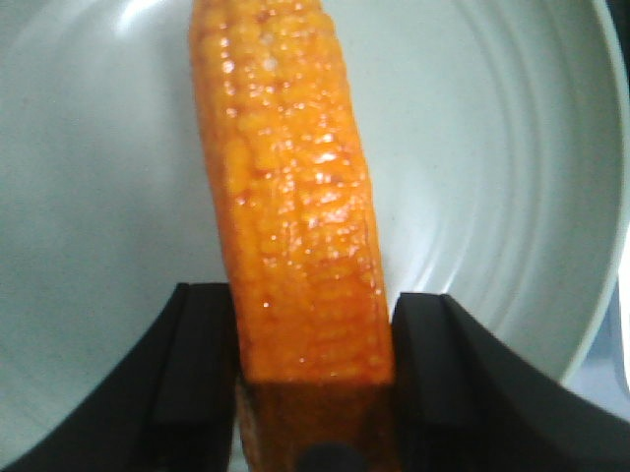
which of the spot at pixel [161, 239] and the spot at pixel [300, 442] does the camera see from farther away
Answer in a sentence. Comparing the spot at pixel [161, 239] with the spot at pixel [300, 442], the object at greater depth is the spot at pixel [161, 239].
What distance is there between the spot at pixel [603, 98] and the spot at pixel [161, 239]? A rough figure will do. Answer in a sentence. A string stretched from the spot at pixel [603, 98] to the spot at pixel [161, 239] would measure 12 centimeters.
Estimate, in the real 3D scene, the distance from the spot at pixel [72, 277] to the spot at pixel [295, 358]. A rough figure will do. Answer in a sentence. The vector from the spot at pixel [72, 277] to the spot at pixel [295, 358] has a length of 7 centimeters.
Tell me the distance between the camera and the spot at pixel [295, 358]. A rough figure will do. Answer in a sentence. The spot at pixel [295, 358] lies at roughly 10 centimeters from the camera.
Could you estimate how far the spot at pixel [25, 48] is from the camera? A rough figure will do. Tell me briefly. The spot at pixel [25, 48] sits 12 centimeters from the camera.
